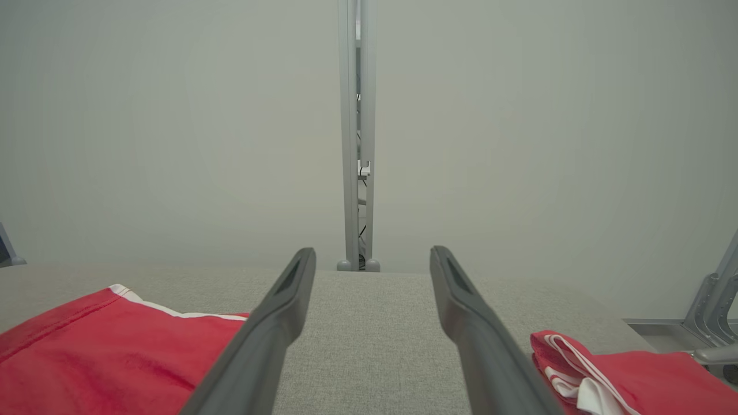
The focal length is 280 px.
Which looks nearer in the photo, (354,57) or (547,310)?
(547,310)

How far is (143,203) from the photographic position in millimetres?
714

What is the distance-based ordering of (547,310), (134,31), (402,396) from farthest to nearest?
(134,31), (547,310), (402,396)

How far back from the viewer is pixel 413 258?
0.75 meters

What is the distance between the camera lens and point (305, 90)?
0.63 metres

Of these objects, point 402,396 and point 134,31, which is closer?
point 402,396

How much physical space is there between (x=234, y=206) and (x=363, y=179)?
0.33 meters

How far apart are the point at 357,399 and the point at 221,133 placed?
65.7 cm

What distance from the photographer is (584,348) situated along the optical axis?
263 millimetres

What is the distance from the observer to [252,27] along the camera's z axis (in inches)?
23.41

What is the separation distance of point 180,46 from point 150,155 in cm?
26.1

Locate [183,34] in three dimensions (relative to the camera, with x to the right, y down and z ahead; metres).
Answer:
(-0.400, -0.430, 0.599)

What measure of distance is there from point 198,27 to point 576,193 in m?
0.94

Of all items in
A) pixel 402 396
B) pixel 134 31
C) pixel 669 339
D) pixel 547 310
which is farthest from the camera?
pixel 669 339

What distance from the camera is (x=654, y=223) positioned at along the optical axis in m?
0.68

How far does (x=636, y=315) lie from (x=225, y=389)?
3.529 feet

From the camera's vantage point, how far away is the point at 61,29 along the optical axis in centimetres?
58.8

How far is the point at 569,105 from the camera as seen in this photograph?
613mm

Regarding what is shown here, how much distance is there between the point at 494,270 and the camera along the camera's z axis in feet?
2.43

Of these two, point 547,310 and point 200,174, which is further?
point 200,174

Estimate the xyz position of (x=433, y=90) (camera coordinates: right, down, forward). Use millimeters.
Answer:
(144, -312, 624)

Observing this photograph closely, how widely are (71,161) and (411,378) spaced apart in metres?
0.94

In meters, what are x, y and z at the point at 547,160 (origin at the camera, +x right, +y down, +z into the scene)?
(0.416, -0.166, 0.652)
